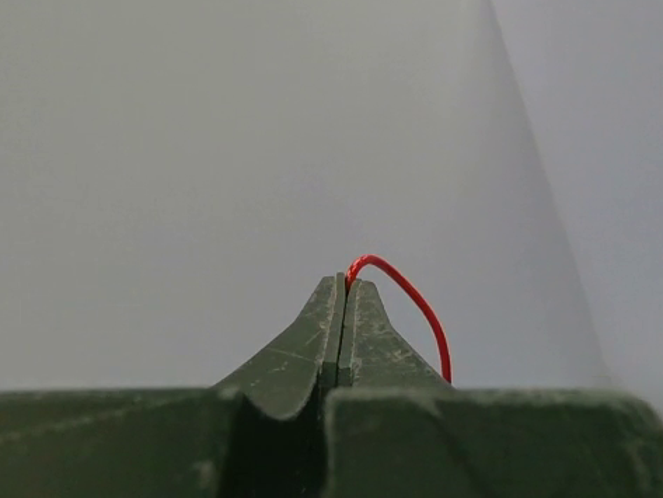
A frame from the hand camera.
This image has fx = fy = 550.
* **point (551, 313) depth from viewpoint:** 104.2 centimetres
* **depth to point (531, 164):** 102.0 centimetres
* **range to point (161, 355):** 72.5 centimetres
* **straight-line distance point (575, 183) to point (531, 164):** 8.7 centimetres
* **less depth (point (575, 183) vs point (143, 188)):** point (143, 188)
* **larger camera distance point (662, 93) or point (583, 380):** point (583, 380)
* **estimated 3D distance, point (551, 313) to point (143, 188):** 77.0 centimetres
